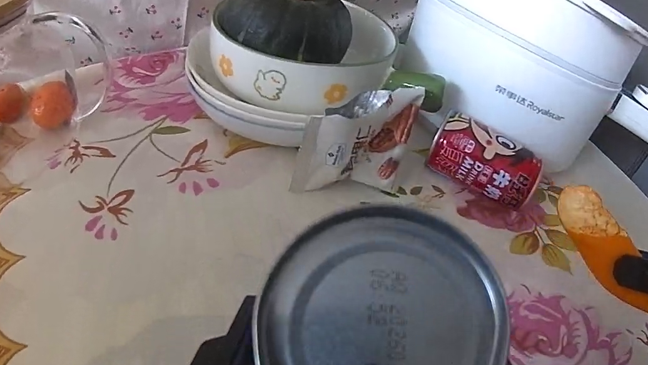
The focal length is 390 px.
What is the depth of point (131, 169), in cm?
23.8
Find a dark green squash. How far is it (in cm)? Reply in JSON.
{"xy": [279, 15], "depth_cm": 23.0}
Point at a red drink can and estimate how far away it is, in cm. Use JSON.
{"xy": [481, 159], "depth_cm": 27.0}
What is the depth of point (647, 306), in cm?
17.0
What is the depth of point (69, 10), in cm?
27.1
